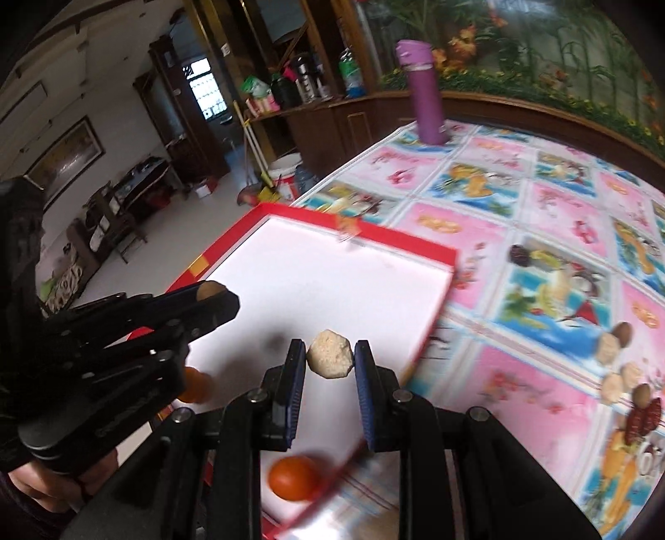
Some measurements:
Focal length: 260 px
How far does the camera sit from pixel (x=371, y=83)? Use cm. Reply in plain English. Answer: About 109.0 cm from the camera.
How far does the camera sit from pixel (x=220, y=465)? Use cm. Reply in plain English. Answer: About 4.6 cm from the camera.
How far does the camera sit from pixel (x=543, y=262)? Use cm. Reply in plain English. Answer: About 19.1 cm from the camera.
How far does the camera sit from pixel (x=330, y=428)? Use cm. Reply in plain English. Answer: About 15.5 cm from the camera.
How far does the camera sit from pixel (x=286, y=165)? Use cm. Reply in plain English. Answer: About 174.9 cm from the camera.
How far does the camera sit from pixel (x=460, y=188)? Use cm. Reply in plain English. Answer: About 30.4 cm from the camera.
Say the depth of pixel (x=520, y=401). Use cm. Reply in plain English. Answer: About 12.8 cm from the camera.
